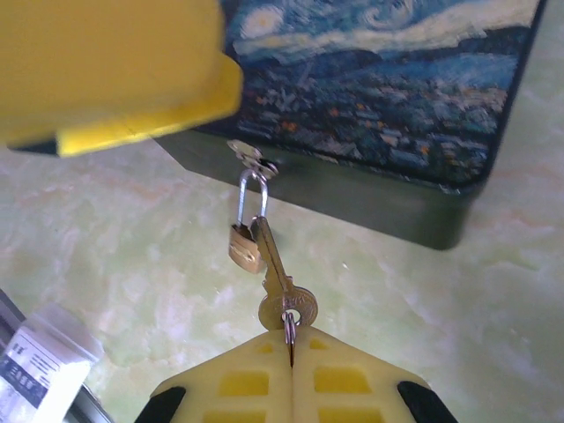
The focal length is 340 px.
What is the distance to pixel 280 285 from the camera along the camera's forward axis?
0.312 feet

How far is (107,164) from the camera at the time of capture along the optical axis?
355 millimetres

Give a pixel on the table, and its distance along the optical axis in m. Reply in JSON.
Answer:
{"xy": [106, 264], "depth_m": 0.298}

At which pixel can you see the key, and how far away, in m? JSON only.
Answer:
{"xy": [277, 280], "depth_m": 0.096}

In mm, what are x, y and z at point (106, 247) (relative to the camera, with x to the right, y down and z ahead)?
(-161, 32, 307)

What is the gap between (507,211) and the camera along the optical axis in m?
0.21

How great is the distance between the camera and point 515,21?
164 millimetres

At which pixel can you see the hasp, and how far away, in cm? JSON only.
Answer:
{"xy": [252, 164], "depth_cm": 21.1}

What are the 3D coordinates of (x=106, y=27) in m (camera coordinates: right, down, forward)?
(-0.023, -0.023, 0.043)

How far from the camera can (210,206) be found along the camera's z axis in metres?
0.29

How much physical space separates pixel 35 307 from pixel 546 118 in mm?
432

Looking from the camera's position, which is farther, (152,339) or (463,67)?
(152,339)

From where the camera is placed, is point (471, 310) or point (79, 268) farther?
point (79, 268)

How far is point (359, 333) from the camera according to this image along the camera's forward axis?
210 mm

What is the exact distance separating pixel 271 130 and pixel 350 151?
46mm

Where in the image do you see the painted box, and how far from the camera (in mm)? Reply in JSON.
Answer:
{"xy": [396, 107], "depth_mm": 166}

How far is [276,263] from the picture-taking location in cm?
10.0

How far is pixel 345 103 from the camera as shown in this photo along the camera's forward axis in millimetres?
177

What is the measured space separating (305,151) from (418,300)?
0.377 ft

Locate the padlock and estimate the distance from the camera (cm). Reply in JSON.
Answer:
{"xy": [244, 248], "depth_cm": 23.6}

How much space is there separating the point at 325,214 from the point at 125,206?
0.19m

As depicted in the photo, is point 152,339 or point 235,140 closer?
point 235,140
